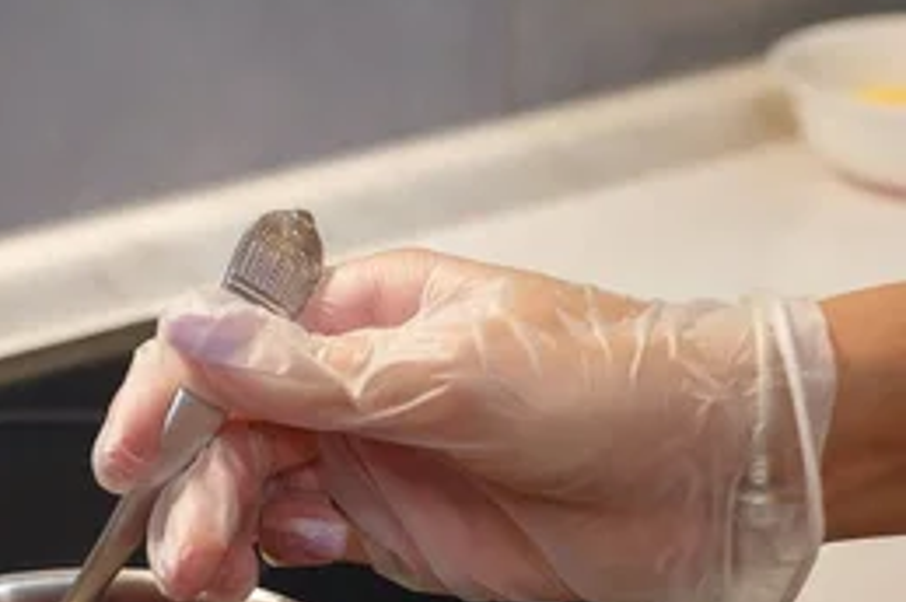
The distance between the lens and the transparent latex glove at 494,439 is 81 centimeters.
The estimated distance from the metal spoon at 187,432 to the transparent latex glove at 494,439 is 7 centimeters.
